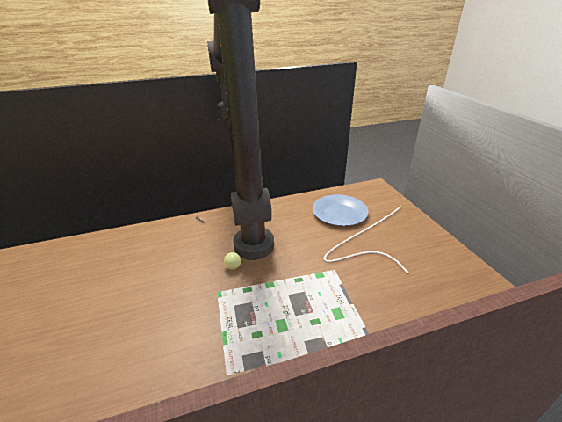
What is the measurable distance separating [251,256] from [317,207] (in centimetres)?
30.1

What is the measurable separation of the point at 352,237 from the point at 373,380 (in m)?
0.569

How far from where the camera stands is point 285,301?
759 millimetres

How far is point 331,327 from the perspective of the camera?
70.0 cm

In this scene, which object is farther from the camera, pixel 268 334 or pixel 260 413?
pixel 268 334

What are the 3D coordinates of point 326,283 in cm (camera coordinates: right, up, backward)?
(11.0, -17.6, -80.4)

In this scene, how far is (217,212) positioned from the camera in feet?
3.504

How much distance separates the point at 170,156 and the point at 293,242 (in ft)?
2.007

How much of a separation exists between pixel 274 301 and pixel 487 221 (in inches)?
27.20

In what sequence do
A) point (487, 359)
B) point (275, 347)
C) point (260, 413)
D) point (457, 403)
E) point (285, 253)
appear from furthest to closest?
point (285, 253), point (275, 347), point (457, 403), point (487, 359), point (260, 413)

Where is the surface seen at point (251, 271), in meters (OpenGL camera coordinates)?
(-0.075, -0.154, -0.843)

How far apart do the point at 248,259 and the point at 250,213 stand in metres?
0.141

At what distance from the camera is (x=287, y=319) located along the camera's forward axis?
2.357 feet

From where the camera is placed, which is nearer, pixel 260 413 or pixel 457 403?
pixel 260 413

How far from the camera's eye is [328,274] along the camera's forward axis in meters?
0.828

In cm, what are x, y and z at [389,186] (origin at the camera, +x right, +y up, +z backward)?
(39.0, 8.7, -118.6)

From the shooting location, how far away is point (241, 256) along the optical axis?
0.877m

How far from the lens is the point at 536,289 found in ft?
1.396

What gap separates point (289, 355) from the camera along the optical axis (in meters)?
0.648

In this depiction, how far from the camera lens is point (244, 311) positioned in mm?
738

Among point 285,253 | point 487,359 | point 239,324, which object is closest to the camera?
point 487,359

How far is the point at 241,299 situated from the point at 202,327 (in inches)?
4.25
